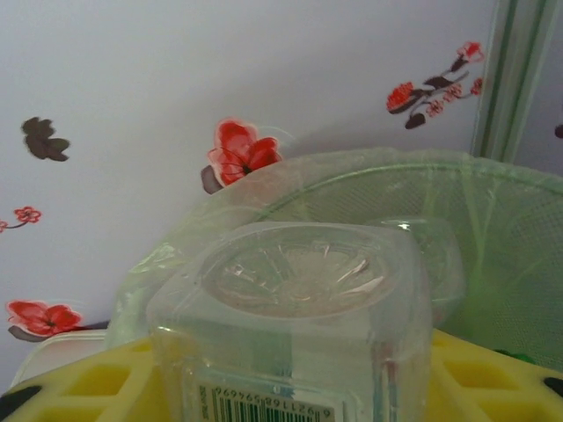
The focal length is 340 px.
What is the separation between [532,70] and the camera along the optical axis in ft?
1.052

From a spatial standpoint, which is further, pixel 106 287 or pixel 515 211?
pixel 106 287

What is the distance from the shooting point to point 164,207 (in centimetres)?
36.0

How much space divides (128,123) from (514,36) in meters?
0.352

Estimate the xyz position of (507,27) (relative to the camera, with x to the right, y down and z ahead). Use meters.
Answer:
(0.203, -0.167, 0.308)

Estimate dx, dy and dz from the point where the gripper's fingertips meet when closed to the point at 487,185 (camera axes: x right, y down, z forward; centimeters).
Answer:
(11.5, -5.2, 10.2)

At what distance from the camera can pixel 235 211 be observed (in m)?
0.214

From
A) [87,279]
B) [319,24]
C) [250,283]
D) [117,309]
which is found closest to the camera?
[250,283]

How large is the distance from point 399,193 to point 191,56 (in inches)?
7.48

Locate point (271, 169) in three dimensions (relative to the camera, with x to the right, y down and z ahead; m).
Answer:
(-0.008, -0.028, 0.228)

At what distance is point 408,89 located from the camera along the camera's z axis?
1.113 feet

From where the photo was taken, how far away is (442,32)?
12.09 inches

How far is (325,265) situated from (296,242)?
1.3 cm

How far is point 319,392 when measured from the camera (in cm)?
6.1

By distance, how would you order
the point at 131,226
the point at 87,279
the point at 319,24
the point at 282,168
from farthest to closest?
the point at 87,279
the point at 131,226
the point at 319,24
the point at 282,168

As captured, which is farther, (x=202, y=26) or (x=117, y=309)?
(x=202, y=26)

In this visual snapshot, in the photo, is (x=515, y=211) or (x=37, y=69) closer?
(x=515, y=211)

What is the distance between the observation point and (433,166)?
205 millimetres

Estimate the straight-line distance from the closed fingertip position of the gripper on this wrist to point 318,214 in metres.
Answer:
0.144

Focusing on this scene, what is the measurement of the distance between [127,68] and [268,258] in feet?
0.763

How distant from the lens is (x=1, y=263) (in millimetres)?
354

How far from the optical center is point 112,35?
244mm

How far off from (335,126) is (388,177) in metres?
0.146

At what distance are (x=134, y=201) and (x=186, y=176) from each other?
0.196 ft

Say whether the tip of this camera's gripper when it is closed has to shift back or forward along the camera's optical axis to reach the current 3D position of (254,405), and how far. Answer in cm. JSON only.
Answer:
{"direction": "back", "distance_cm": 2.8}

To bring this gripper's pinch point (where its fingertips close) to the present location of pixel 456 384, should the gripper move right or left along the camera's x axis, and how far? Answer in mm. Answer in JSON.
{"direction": "right", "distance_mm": 29}

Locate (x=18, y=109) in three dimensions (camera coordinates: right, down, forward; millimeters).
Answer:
(-205, -79, 261)
